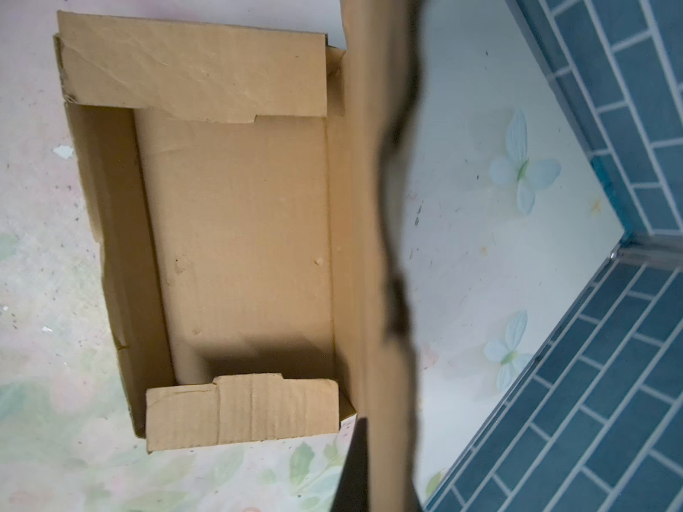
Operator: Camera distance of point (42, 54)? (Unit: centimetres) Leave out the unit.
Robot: 24.1
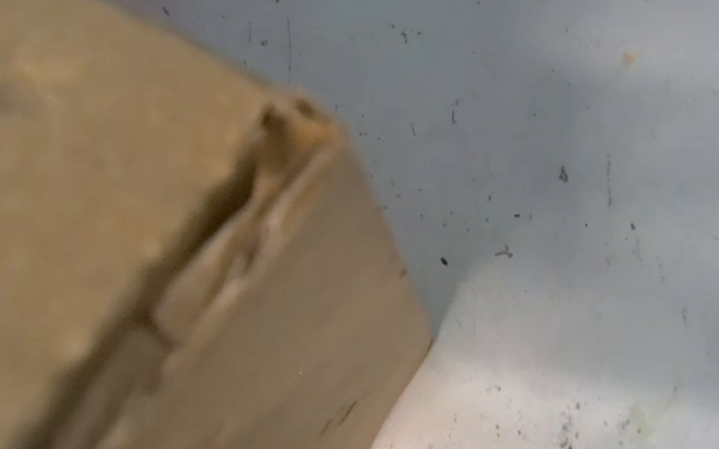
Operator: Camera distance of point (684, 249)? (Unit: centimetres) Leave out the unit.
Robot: 18.7
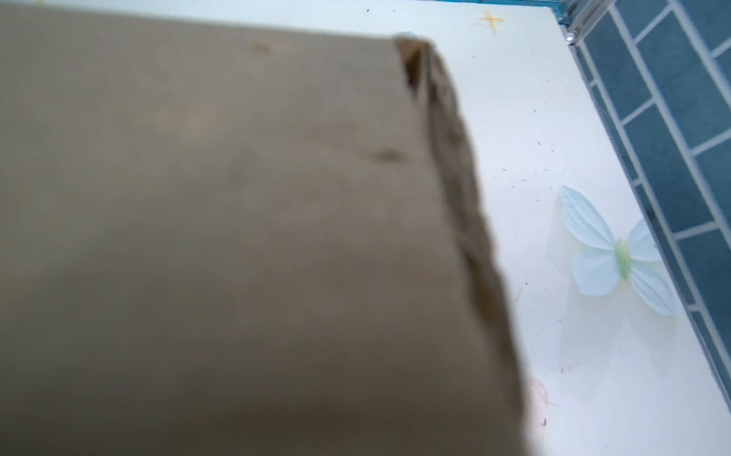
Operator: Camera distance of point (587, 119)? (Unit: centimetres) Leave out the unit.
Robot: 27.3
